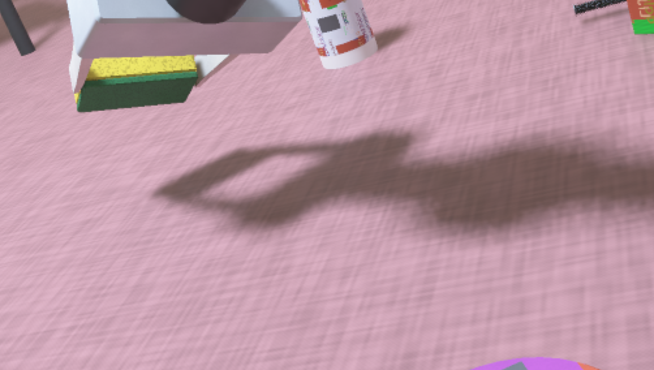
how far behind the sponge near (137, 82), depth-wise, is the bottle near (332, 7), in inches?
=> 8.3
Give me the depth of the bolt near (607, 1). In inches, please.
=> 34.0
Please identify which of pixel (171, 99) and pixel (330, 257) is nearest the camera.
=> pixel (330, 257)
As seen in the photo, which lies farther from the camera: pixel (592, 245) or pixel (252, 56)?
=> pixel (252, 56)
